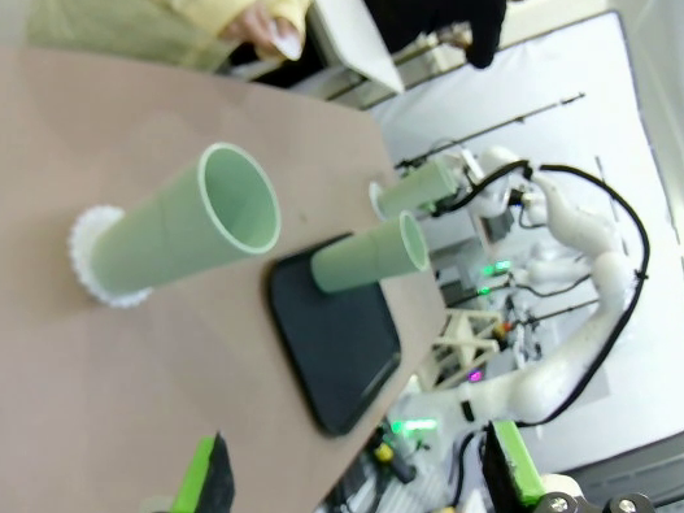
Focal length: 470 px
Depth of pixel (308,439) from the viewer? 570 millimeters
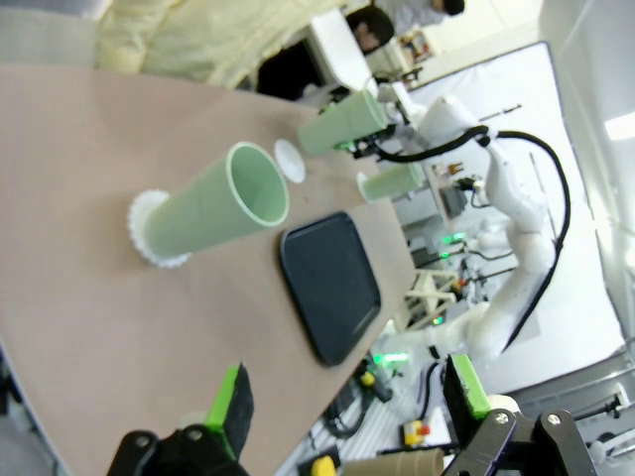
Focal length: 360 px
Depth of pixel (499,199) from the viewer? 757 millimeters
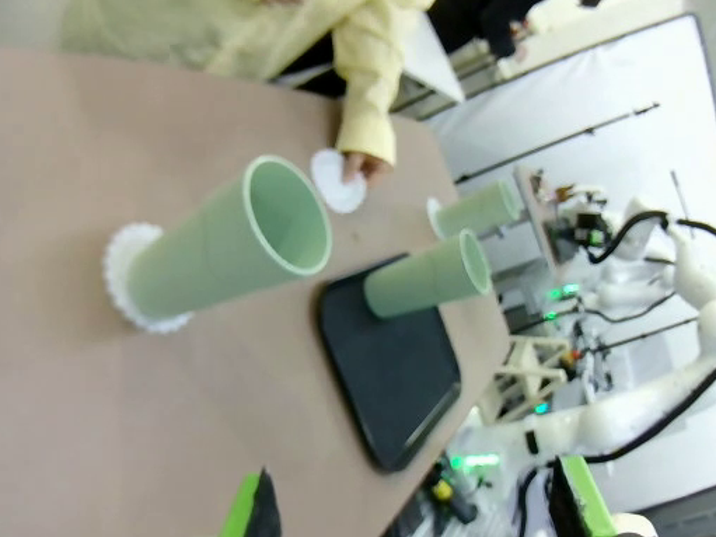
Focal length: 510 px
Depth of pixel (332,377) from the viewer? 592 millimeters
